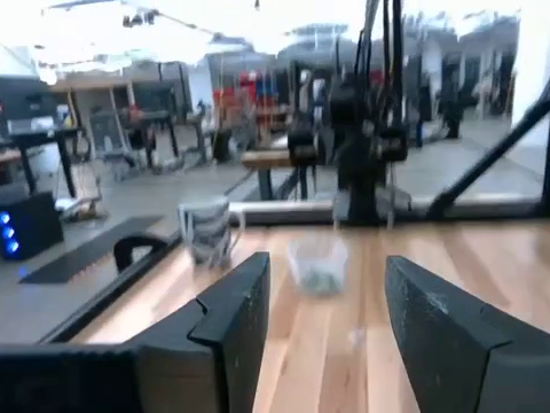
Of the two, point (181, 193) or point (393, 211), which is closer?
point (393, 211)

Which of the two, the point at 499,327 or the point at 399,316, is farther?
the point at 399,316

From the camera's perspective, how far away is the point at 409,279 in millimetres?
86

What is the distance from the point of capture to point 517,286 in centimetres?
46.9

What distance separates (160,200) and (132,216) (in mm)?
517

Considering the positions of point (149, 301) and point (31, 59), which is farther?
point (31, 59)

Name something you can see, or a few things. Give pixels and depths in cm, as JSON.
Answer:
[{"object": "shiny metal mug", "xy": [205, 230], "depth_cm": 60.9}]

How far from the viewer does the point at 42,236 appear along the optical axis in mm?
3328

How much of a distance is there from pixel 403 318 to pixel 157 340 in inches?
2.32

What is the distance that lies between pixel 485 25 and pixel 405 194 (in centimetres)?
399.0

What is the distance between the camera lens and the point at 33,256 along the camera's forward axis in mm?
3232

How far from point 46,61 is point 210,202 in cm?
493.6

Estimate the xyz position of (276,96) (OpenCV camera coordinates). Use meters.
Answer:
(0.029, -1.337, 4.553)

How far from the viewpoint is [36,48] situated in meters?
4.440

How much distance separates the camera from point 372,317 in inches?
17.36

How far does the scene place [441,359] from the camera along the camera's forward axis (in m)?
0.072

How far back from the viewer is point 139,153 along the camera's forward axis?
16.715ft

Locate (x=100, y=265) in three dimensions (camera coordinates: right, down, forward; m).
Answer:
(-1.309, 0.444, 2.869)
